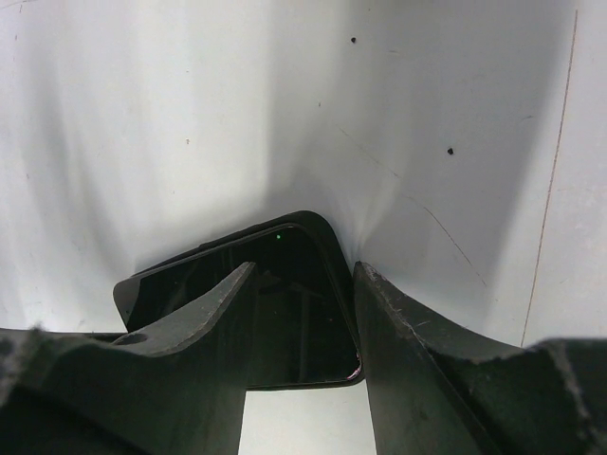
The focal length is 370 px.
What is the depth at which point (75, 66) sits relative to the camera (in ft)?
0.722

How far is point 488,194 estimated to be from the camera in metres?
0.121

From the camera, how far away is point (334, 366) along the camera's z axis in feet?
0.514

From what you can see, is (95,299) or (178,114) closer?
(178,114)

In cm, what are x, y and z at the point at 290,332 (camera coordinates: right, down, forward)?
(-0.8, 4.5, 16.4)

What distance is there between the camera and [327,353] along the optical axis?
15.7cm

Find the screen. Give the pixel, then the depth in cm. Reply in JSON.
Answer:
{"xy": [294, 313], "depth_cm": 16.0}

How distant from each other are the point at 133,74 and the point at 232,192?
0.088 metres

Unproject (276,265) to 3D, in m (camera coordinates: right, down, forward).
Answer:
(-0.013, 0.015, 0.159)

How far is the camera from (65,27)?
21.6cm

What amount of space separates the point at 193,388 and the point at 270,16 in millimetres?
138

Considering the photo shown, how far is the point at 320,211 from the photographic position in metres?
0.155

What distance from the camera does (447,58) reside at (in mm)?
118

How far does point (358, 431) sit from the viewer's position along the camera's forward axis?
17.2 cm

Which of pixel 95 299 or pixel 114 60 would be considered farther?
pixel 95 299

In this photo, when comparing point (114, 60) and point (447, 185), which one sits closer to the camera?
point (447, 185)

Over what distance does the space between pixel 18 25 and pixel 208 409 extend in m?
0.290
